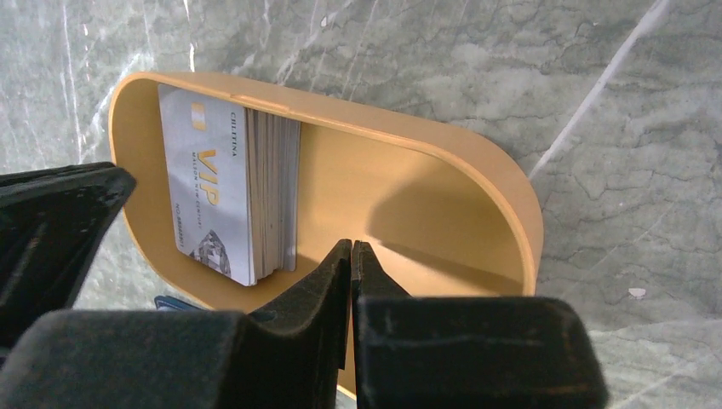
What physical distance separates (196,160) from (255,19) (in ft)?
0.223

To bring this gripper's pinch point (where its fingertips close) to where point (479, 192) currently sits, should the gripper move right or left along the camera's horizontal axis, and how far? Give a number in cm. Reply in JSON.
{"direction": "right", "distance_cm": 4.6}

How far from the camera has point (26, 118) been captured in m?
0.314

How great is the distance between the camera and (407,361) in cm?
3.1

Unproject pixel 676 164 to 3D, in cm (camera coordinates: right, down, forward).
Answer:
(8.9, -1.1, 10.5)

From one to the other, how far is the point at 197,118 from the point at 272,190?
4.3 centimetres

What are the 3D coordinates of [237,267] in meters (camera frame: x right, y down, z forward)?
(-0.062, 0.031, 0.174)

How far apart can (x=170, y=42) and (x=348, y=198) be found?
132 millimetres

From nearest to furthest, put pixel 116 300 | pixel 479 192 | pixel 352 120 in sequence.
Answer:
1. pixel 352 120
2. pixel 479 192
3. pixel 116 300

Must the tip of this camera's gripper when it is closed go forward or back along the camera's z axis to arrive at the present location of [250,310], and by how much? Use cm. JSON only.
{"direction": "forward", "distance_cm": 2.2}

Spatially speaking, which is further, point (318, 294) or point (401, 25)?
point (401, 25)

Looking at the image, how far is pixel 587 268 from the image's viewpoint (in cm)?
12.6

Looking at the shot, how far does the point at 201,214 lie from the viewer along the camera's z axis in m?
0.175

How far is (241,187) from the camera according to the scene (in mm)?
155

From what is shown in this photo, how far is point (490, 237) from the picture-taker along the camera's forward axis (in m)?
0.135

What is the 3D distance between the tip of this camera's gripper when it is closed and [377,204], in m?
0.021

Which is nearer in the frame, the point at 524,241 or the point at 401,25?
the point at 524,241

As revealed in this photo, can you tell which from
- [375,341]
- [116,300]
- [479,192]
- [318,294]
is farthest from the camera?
[116,300]

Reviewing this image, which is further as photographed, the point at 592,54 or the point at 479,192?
the point at 479,192

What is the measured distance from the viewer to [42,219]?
0.137 meters

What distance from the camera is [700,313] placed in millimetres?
113

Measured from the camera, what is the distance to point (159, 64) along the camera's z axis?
0.673ft

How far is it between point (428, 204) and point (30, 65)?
333mm

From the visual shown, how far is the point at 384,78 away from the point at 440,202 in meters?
0.052

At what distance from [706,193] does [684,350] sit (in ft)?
0.173

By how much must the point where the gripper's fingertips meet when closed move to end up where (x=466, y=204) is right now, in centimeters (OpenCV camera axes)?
(4.2, -1.8, -1.4)

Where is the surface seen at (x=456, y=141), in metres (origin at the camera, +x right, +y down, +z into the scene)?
(0.026, -0.018, 0.107)
